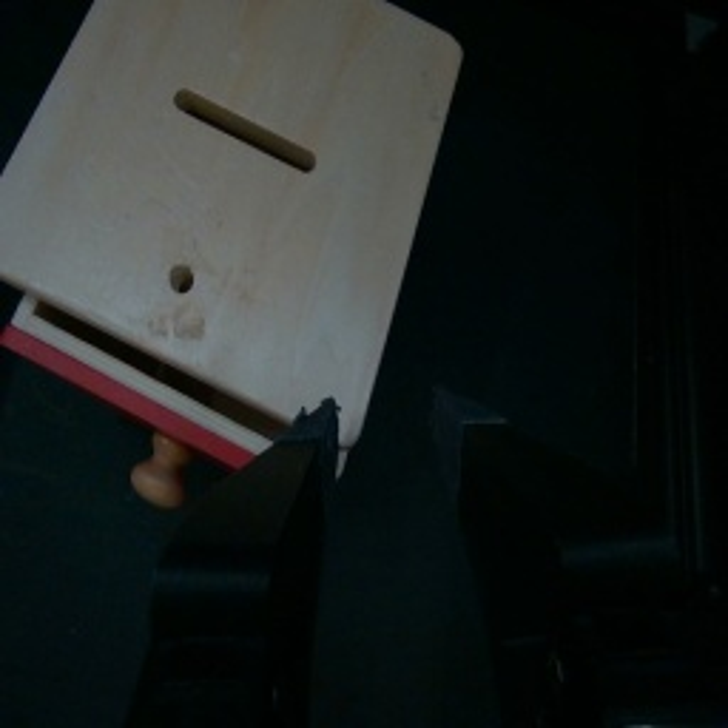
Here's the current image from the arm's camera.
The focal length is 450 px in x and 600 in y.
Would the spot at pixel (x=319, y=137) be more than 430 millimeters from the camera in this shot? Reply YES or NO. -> NO.
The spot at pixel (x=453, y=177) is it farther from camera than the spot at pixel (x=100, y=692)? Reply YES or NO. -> YES.
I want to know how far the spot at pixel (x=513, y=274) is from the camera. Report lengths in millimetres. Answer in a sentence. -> The spot at pixel (x=513, y=274) sits 315 millimeters from the camera.
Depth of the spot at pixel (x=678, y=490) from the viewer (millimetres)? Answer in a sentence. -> The distance between the lens and the spot at pixel (x=678, y=490) is 285 millimeters.
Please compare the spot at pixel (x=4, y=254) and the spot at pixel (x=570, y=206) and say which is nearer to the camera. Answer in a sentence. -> Between the spot at pixel (x=4, y=254) and the spot at pixel (x=570, y=206), the lens is nearest to the spot at pixel (x=4, y=254).
